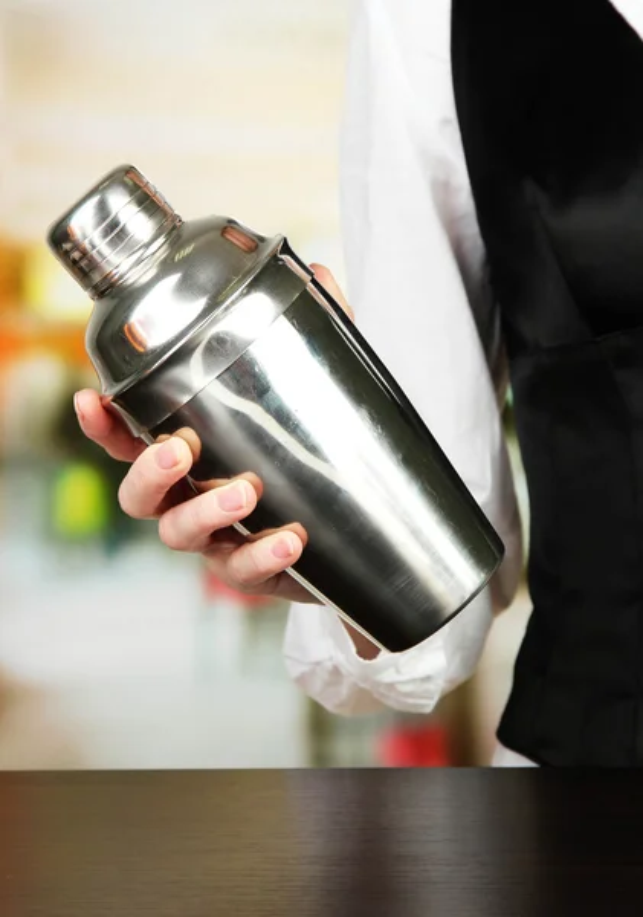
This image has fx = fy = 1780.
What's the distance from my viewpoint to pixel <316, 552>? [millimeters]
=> Roughly 691 mm.
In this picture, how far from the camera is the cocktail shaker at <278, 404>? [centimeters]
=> Roughly 66.5 cm.
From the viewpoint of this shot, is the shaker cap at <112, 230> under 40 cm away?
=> No.
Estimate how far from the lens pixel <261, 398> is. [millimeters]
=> Roughly 662 mm.
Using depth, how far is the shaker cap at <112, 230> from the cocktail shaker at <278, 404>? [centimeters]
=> Roughly 8.9 cm.
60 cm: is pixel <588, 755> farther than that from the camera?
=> Yes.
